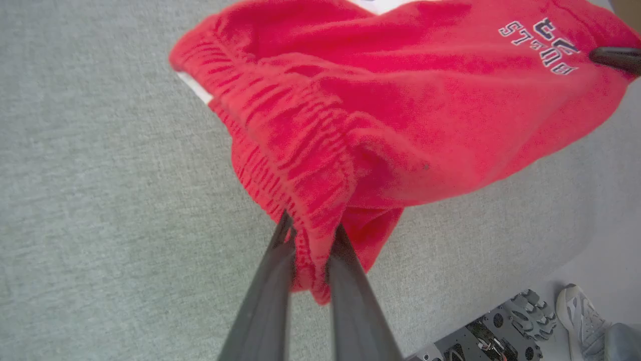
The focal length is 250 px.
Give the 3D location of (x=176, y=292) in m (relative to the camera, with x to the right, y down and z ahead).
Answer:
(-0.073, 0.061, 0.124)

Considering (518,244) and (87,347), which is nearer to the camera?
(87,347)

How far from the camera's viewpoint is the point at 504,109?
0.463 feet

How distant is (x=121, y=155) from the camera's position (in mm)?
121

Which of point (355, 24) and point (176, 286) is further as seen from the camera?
point (355, 24)

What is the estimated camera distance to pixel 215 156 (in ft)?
0.435

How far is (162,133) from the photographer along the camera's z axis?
0.127m

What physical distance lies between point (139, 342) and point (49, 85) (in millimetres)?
136

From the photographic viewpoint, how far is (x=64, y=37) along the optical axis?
12.2 centimetres

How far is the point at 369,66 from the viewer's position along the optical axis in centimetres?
15.3

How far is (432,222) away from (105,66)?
0.708ft

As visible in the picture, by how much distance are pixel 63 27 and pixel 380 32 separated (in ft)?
0.591

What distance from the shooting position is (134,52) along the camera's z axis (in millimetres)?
129

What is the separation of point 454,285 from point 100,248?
0.222 m

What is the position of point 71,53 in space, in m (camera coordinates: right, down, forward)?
(-0.128, -0.062, 0.121)

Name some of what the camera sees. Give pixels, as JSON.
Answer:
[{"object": "shoe", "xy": [575, 311]}]

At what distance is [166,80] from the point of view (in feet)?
0.428
